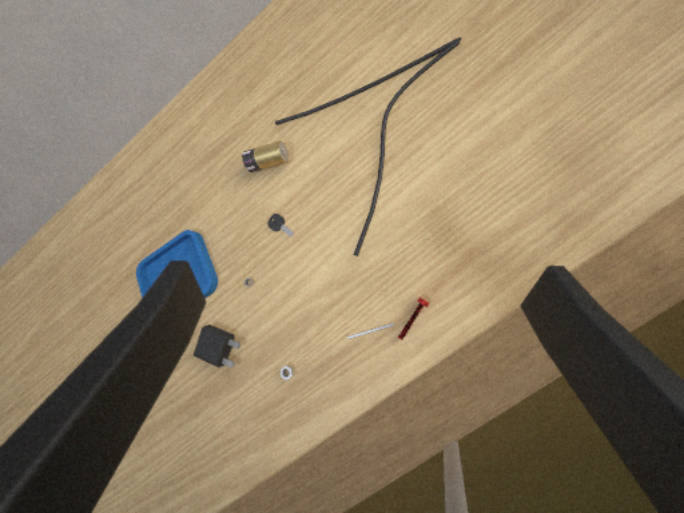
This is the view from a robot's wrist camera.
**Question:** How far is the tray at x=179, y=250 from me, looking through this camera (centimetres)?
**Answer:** approximately 39.7 centimetres

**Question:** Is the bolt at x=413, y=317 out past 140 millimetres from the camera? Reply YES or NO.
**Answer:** YES

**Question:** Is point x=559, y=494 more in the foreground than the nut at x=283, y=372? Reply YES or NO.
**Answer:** NO

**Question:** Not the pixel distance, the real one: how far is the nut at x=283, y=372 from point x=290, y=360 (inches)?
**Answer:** approximately 0.6 inches

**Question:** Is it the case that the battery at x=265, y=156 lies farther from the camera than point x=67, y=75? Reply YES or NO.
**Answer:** NO

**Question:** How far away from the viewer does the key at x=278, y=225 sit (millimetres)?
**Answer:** approximately 357 millimetres

